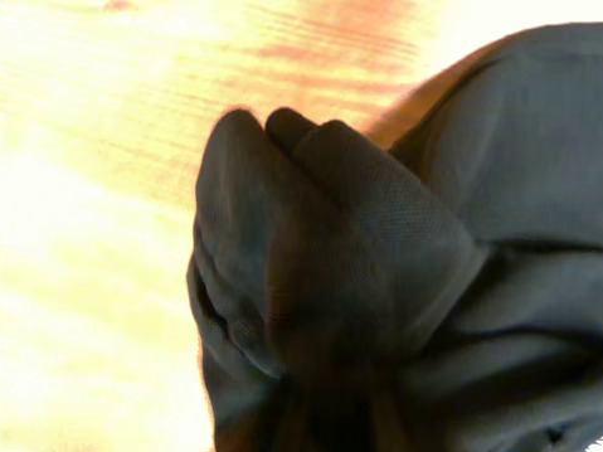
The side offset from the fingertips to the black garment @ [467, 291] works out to 6.7 cm to the right.
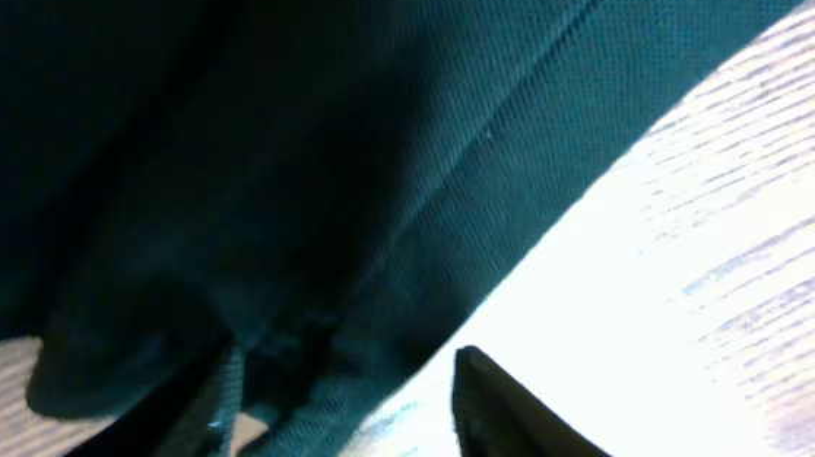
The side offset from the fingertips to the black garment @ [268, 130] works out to 1.2 cm to the left.
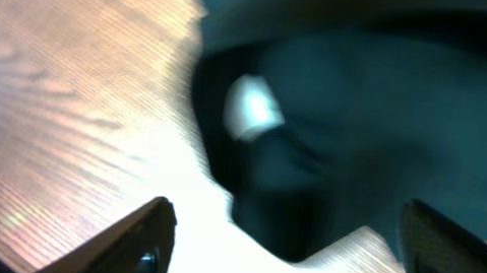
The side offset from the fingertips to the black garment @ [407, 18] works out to 7.5 cm to the right.
